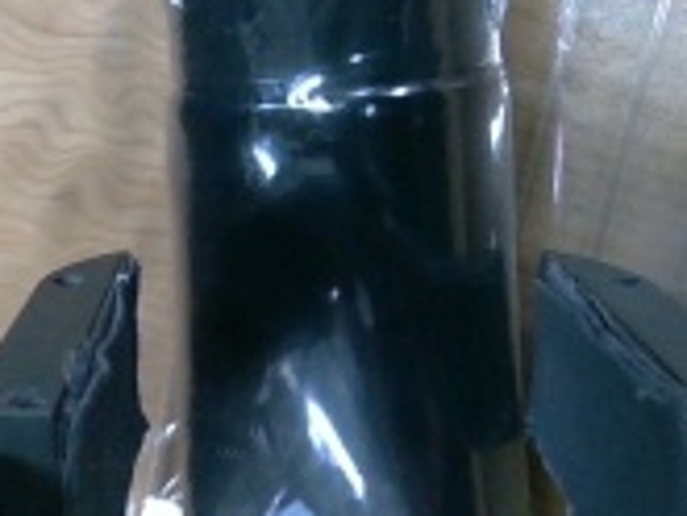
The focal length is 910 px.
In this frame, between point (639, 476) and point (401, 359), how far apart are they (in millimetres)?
23

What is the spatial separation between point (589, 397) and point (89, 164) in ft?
0.319

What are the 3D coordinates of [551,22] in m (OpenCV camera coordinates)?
(0.026, -0.030, 0.119)

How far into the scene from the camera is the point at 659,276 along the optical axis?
0.385ft

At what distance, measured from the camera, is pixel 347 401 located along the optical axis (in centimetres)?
7.6

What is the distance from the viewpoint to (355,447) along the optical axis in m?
0.076

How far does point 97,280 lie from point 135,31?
0.067 m

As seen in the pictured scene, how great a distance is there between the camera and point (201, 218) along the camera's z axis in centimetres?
7.7

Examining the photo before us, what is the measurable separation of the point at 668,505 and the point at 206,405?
0.039 metres

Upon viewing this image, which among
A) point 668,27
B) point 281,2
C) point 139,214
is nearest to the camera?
point 281,2

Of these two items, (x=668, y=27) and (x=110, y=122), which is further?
(x=110, y=122)

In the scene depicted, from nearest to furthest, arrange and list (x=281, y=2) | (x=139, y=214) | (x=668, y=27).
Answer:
(x=281, y=2), (x=668, y=27), (x=139, y=214)

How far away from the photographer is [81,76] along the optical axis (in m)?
0.150

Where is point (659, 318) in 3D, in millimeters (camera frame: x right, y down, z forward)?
(29, 6, 86)

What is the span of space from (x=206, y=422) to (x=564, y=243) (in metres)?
0.061

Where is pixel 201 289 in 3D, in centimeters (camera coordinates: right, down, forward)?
(-1.2, 0.3, 7.8)

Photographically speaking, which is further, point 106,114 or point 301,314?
point 106,114

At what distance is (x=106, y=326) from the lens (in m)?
0.084

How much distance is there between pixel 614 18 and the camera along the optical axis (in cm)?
11.6

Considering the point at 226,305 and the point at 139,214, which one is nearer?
the point at 226,305

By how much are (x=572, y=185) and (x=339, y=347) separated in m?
0.057

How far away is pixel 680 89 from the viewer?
0.114 meters

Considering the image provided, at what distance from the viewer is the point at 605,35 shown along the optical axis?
0.117 metres
